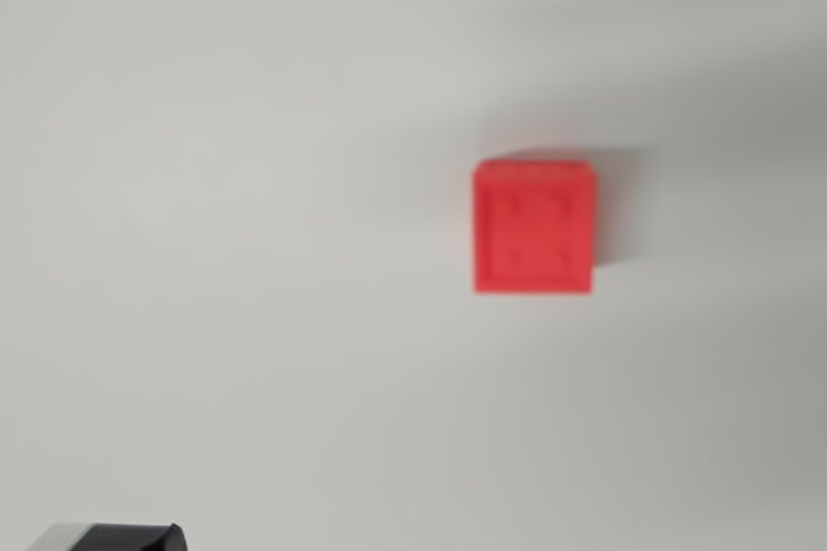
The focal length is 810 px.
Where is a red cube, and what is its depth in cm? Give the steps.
Pixel: (532, 205)
Edge pixels: (535, 162), (535, 292)
Span in pixels = 292 - 162 = 130 px
True span: about 6.0 cm
Distance = focal length * true span / span in pixels = 810 * 6.0 / 130 = 37.4 cm
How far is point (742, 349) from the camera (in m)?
0.423
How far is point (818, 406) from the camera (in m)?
0.431
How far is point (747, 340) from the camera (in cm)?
42.2
